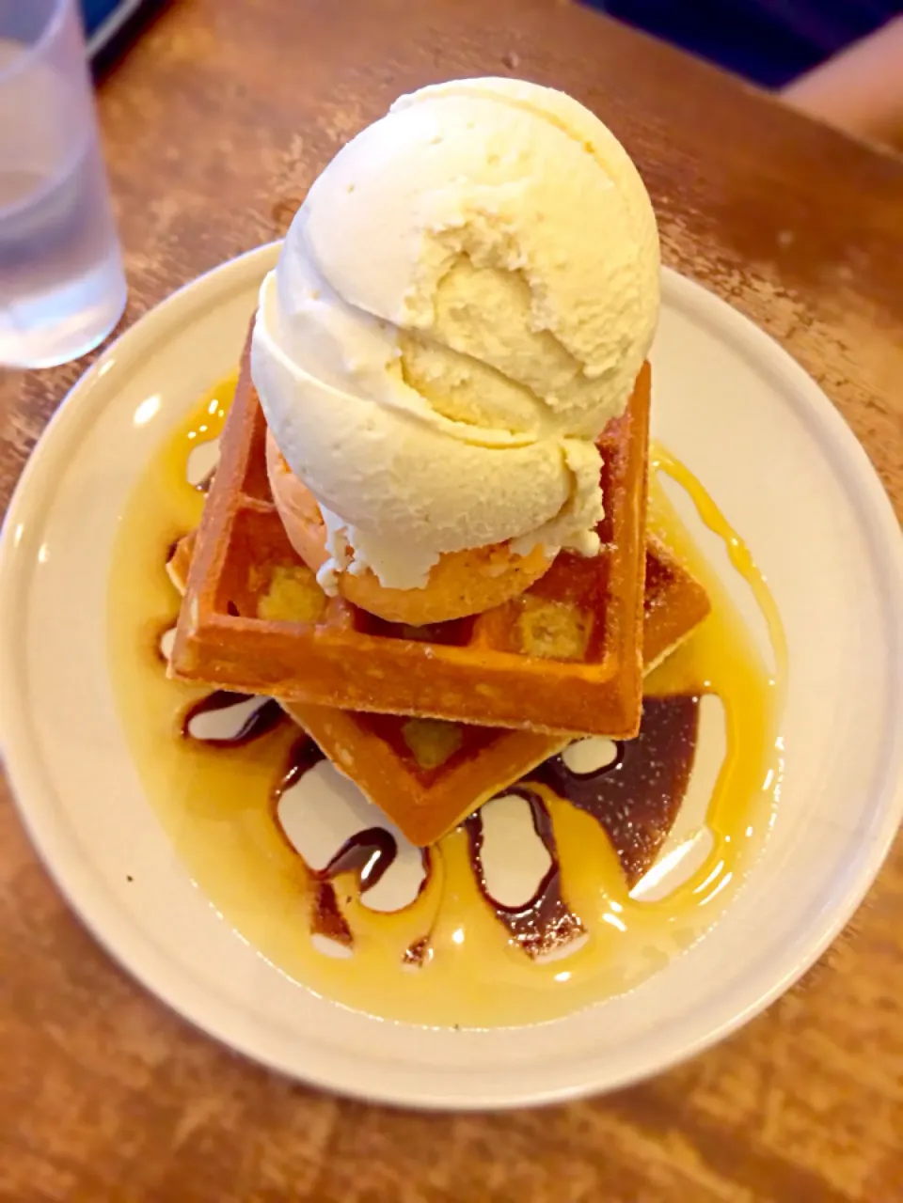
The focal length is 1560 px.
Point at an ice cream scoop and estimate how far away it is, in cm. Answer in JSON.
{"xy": [458, 329], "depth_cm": 25.0}
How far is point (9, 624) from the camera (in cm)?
32.3
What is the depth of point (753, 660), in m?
0.346
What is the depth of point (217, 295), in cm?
36.1
